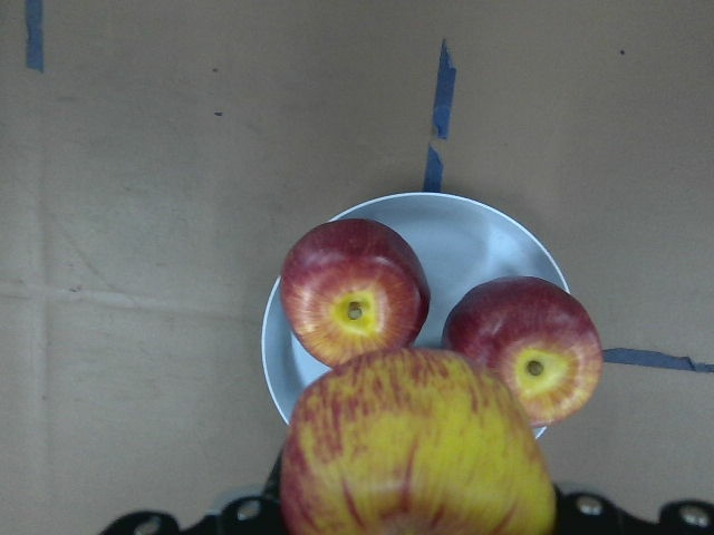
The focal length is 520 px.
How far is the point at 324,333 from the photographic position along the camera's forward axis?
9.82 inches

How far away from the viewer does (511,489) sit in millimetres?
108

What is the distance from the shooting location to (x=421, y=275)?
254mm

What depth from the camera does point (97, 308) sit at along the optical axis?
32.6 centimetres

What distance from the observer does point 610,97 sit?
0.292 metres

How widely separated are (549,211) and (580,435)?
0.488 ft

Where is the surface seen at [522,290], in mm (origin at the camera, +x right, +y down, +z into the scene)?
(79, 13, 256)

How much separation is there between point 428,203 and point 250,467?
0.696 ft

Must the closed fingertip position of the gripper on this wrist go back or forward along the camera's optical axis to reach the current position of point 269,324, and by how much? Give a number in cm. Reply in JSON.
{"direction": "forward", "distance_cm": 14.7}

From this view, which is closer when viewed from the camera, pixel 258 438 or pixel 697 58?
pixel 697 58

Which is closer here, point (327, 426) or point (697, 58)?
point (327, 426)

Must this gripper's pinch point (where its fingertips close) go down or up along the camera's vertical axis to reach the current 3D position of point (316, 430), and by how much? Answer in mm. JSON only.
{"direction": "up", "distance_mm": 22}

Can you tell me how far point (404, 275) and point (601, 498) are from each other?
14.7 centimetres

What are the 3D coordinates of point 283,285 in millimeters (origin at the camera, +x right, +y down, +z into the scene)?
(-39, 11, 255)

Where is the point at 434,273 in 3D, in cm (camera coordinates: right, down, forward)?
(4.3, 0.6, 31.1)

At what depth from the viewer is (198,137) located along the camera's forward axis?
0.303 m

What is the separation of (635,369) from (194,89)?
1.042 feet

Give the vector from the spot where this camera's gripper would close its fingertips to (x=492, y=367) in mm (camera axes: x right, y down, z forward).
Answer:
(52, -10, 91)

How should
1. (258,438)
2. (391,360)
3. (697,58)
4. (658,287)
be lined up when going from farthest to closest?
1. (258,438)
2. (658,287)
3. (697,58)
4. (391,360)

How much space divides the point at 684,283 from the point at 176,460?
1.129ft

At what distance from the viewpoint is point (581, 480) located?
0.341 m

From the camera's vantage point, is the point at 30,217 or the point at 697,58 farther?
the point at 30,217

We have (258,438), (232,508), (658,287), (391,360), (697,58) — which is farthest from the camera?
(258,438)

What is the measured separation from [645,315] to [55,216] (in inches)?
14.47

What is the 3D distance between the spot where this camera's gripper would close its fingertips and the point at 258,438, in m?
0.207

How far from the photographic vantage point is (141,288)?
0.323 meters

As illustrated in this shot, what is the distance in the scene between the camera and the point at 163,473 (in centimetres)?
34.9
